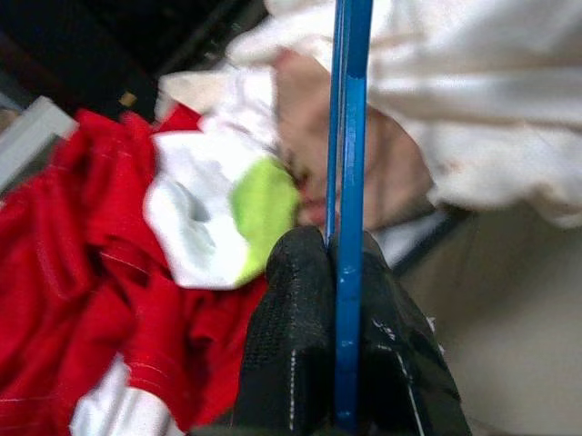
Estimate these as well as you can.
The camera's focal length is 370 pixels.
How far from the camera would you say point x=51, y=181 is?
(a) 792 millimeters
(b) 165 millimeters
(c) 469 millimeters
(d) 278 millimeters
(d) 278 millimeters
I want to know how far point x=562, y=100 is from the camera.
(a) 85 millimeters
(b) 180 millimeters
(b) 180 millimeters
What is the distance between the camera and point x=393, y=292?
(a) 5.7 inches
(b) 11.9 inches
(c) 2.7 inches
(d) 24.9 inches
(c) 2.7 inches
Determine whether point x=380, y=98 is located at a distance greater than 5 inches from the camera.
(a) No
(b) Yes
(b) Yes
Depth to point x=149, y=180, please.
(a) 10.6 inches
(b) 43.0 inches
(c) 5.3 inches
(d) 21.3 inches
(a) 10.6 inches
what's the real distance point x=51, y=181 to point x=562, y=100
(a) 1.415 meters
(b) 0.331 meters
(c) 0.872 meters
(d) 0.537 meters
(b) 0.331 meters
